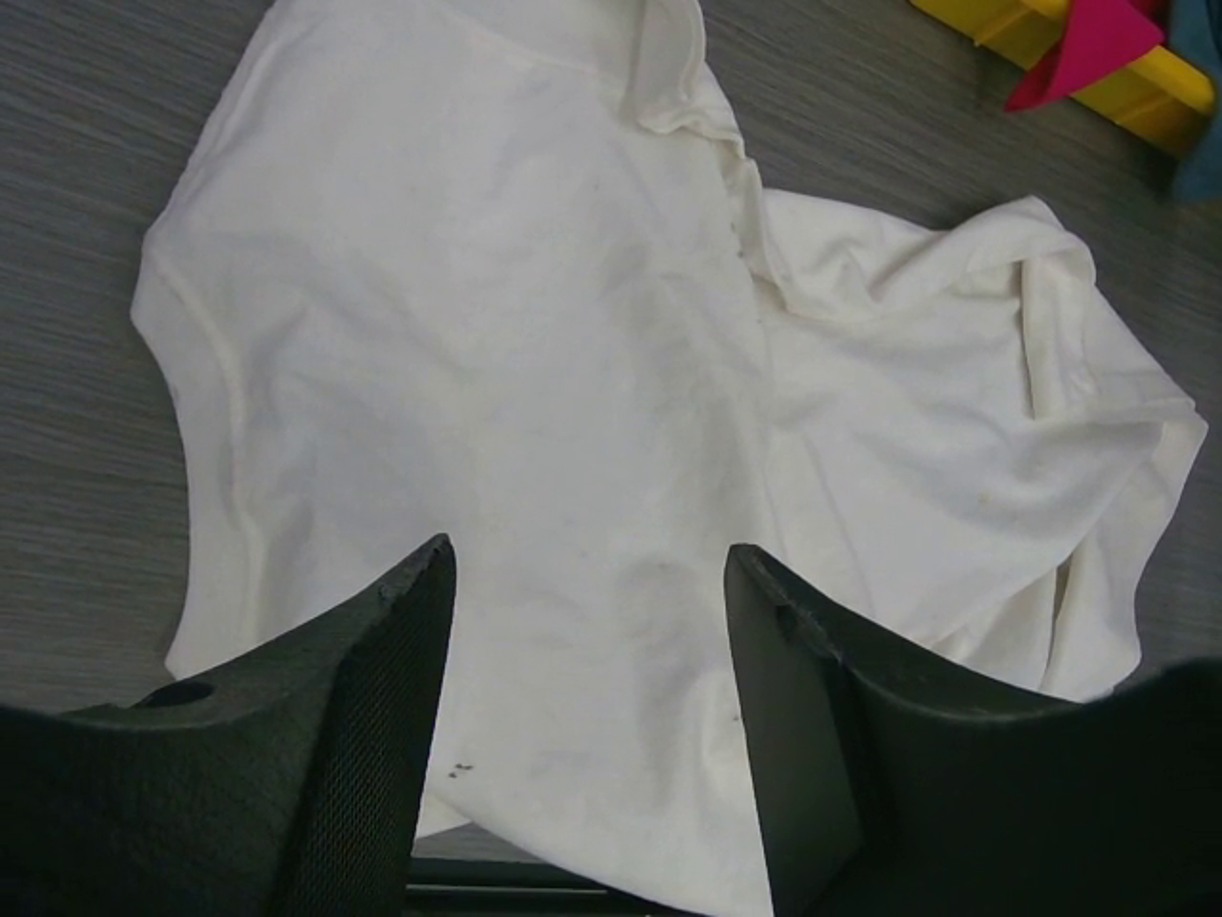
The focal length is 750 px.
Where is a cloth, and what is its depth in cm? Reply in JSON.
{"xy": [478, 287], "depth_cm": 33.3}
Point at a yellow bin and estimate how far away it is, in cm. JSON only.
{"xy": [1159, 96], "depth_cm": 45.1}
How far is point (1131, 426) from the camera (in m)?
0.49
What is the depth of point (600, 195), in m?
0.35
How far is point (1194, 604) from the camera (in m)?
0.52
